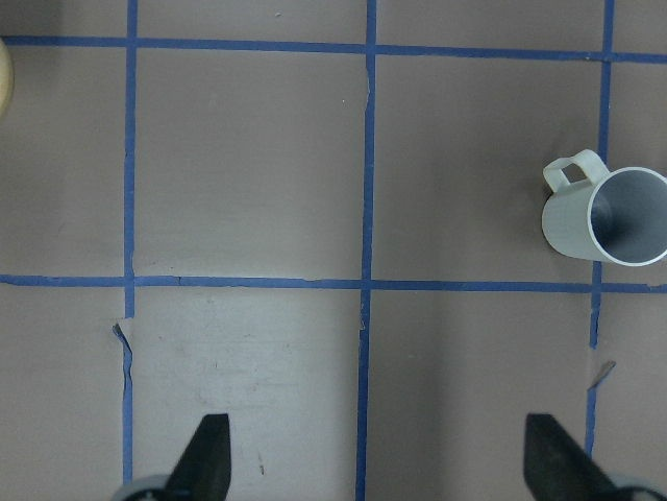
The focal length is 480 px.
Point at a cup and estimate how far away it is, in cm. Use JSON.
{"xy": [600, 214], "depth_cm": 50.0}
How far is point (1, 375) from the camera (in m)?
0.490
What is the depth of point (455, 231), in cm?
49.7
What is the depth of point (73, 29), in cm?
48.1
